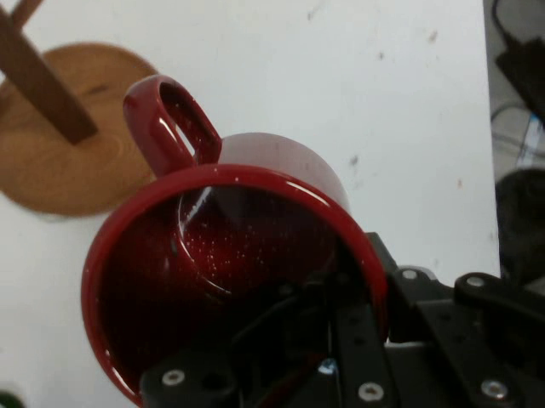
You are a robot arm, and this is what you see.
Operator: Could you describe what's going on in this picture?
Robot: A shiny red mug is seen close up from above, with black gripper parts at its near rim, over a white surface with a few specks and marks. A round wooden base with an upright wooden post stands at the upper left. Past the right edge of the white surface there is a grey area with some dark objects and cables.
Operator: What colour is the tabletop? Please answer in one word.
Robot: White
Operator: Report the depth value at the wooden stand at [63, 161]. Measure in centimeters.
Robot: 40
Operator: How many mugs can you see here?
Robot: Just one.
Operator: Say the depth of the surface at [13, 230]. Measure in centimeters.
Robot: 39
